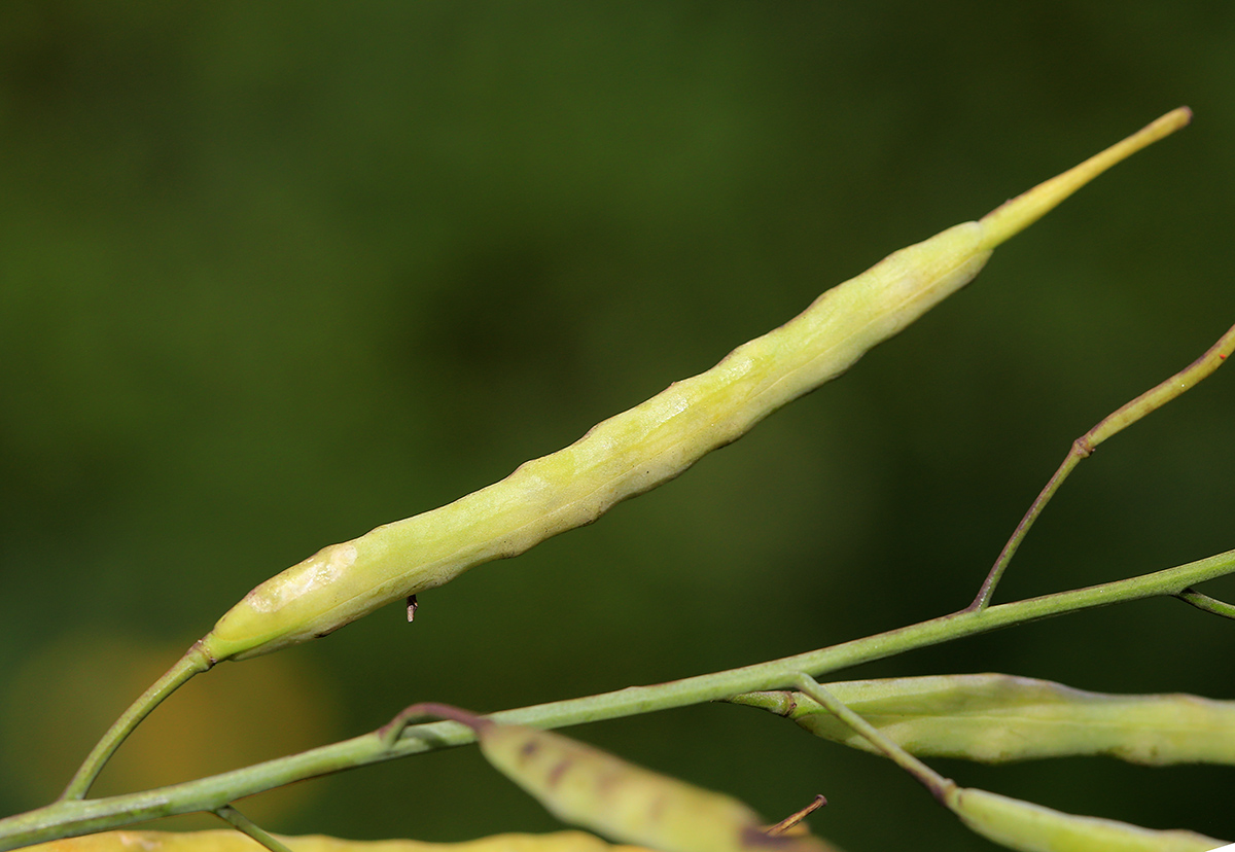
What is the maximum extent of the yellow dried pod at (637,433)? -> 5.2 centimetres.
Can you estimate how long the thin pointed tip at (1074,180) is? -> 1.1 centimetres.
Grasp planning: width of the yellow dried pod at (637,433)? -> 0.3 centimetres.
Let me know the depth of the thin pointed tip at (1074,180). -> 7.1 centimetres.
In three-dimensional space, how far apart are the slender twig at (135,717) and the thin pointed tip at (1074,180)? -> 4.8 centimetres.
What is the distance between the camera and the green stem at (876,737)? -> 6.6 centimetres.
